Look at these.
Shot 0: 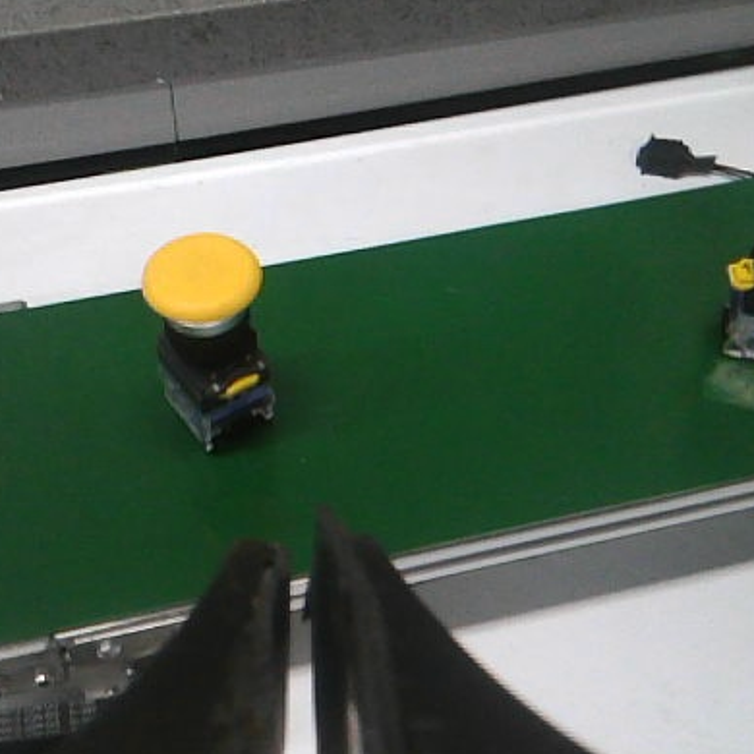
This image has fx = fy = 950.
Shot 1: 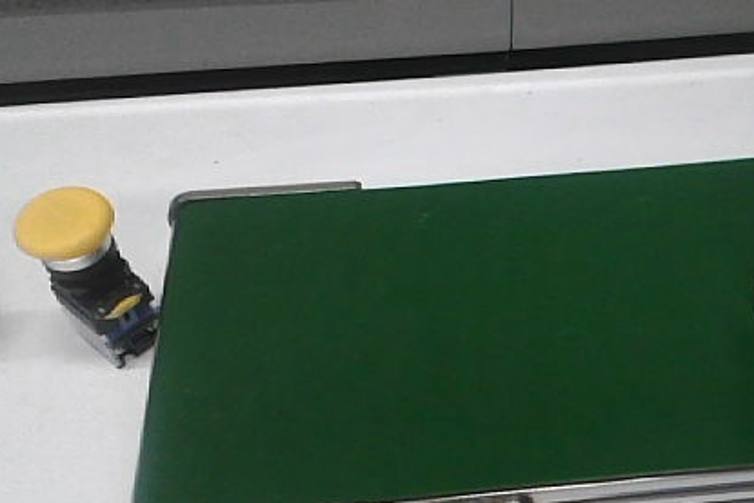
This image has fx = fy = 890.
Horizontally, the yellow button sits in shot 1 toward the left.
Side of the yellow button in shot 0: left.
